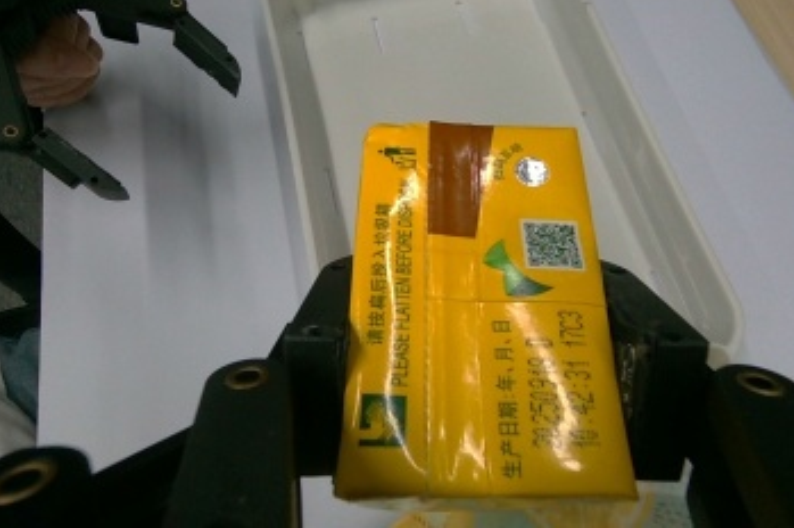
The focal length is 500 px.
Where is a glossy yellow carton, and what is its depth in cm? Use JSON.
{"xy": [485, 422], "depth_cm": 7.2}
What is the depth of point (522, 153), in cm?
9.1
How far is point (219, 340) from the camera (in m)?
0.28
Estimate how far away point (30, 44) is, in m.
0.23
